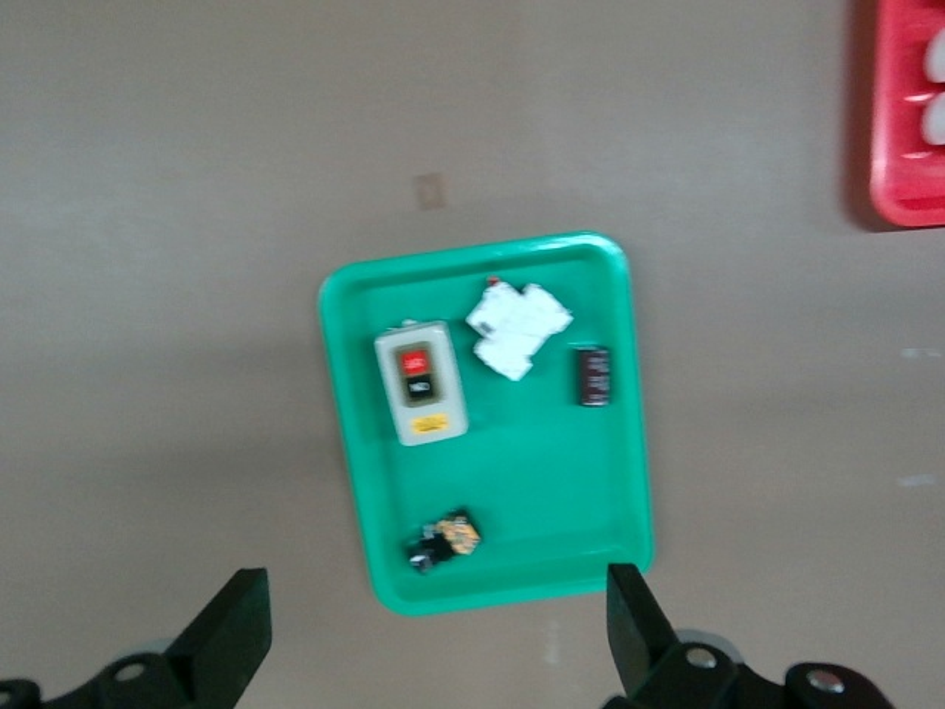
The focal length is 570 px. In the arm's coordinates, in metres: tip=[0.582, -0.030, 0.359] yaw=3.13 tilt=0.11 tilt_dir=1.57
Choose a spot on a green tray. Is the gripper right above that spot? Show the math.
Green tray: pixel (547, 471)
Where the gripper would land: (465, 352)
Offset right in the picture ~ 0.074 m
Offset up in the picture ~ -0.115 m
Picture right, in the arm's axes = (cos(yaw), sin(yaw)) = (cos(3.13), sin(3.13)) = (-1.000, 0.012)
Picture up, in the arm's axes = (-sin(yaw), cos(yaw)) = (-0.012, -1.000)
Move = offset right * picture right + offset up * picture up = 0.074 * (-1.000, 0.012) + (-0.115) * (-0.012, -1.000) = (-0.073, 0.116) m
New position = tip + move = (0.582, -0.030) + (-0.073, 0.116) = (0.509, 0.086) m
Length of the move = sqrt((-0.073)**2 + 0.116**2) = 0.137 m
Lined up (within 0.02 m)? 0.137 >= 0.02, so no
